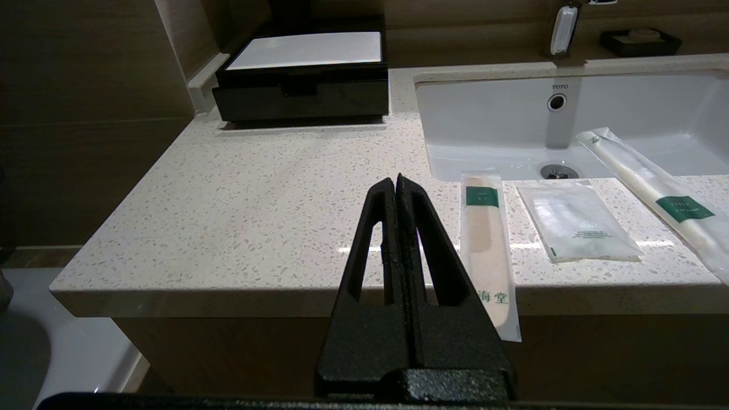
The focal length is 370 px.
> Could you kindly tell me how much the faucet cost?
I can't tell its price from a photo.
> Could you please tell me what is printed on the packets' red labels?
The labels are green, not red.
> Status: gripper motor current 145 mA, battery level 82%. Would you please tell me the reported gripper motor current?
The reported gripper motor current is 145 mA.
> So how far is the paper-wrapped stick at column 487, row 245 from the spot at column 84, row 117?
23.6 in.
> For this image, determine the depth of the spot at column 368, row 54.
19.4 in.
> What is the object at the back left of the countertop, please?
It is a black box with a white panel on top.
